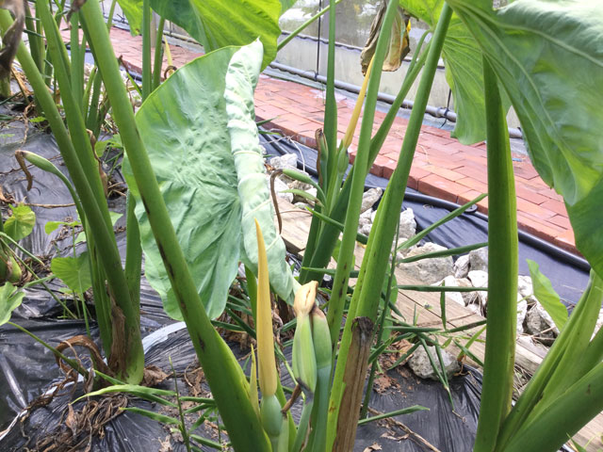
[request] Determine the physical width of the white limestone rock @ (429,265). Use m.
[reply] 0.16
[request] How far back from the lens is the white limestone rock @ (429,265)? Use m.
[reply] 2.30
[request] How much distance separates the camera from the green leaf with veins @ (208,175)? Use m.
[reply] 1.30
